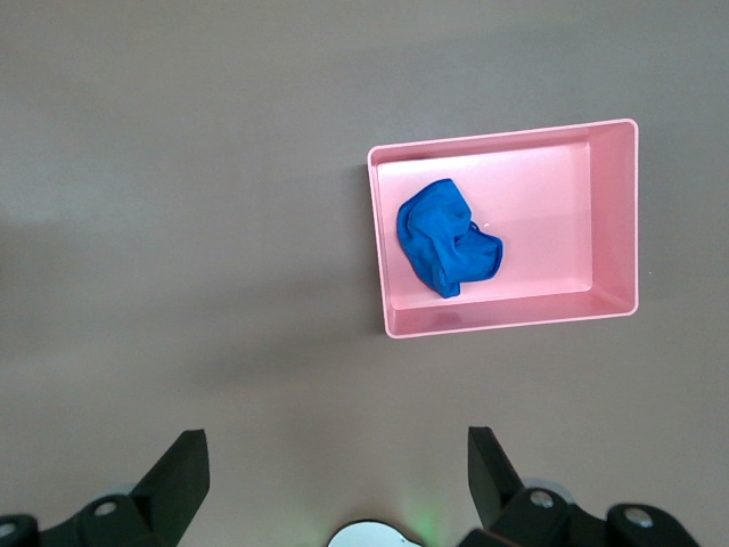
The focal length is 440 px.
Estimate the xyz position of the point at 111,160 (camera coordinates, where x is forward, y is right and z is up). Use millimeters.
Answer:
(632, -370, 167)

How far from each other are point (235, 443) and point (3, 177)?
1.734 feet

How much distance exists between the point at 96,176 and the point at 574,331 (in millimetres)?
743

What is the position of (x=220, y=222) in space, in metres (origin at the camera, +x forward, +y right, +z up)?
(0.644, -0.215, 0.077)

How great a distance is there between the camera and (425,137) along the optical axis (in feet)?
2.020

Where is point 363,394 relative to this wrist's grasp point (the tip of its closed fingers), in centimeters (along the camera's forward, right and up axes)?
(52.3, 0.6, -12.6)

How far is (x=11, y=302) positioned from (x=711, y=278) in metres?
1.054

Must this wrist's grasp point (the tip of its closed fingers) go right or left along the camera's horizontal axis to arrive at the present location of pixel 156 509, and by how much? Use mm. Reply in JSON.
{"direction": "left", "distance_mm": 45}

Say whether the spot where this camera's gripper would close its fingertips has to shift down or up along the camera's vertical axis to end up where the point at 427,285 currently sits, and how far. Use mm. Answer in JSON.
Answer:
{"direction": "up", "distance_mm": 45}

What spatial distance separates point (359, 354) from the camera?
2.216ft

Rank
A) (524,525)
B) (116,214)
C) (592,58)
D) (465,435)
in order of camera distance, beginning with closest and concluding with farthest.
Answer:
(524,525) < (592,58) < (116,214) < (465,435)

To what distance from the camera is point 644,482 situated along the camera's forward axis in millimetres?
701

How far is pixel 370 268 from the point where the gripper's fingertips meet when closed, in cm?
49.3

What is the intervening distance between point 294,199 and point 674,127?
0.540 m

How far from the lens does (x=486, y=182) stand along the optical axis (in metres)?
0.625

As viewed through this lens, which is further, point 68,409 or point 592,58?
point 68,409

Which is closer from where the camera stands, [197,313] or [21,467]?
[197,313]

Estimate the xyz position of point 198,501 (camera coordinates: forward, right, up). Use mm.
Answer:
(141, -54, -73)

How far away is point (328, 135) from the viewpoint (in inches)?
24.33

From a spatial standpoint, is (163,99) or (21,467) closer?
(163,99)

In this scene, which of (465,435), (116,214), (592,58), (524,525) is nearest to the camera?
(524,525)

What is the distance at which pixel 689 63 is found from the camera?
58.9 centimetres

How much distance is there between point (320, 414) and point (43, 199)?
524 millimetres

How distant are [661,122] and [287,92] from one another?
0.518 meters

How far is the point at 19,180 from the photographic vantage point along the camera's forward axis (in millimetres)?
640

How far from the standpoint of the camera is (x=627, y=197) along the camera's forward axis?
546 millimetres

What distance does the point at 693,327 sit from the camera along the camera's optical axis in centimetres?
65.3
